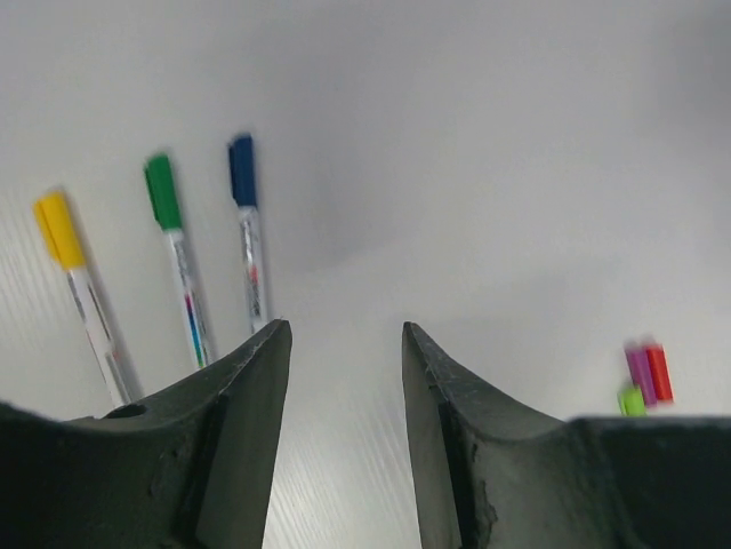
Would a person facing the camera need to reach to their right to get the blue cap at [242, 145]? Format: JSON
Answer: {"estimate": "yes"}
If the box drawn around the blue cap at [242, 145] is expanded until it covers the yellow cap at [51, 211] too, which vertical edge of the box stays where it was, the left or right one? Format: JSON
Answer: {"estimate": "right"}
